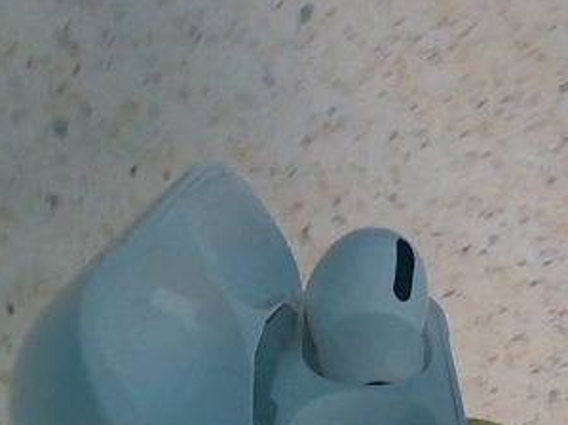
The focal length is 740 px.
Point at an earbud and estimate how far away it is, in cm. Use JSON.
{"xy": [367, 289], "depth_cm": 8.2}
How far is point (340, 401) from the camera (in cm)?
7.3
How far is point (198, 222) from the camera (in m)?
0.079
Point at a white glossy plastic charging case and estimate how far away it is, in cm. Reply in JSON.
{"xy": [173, 408], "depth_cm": 6.0}
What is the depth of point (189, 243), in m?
0.076
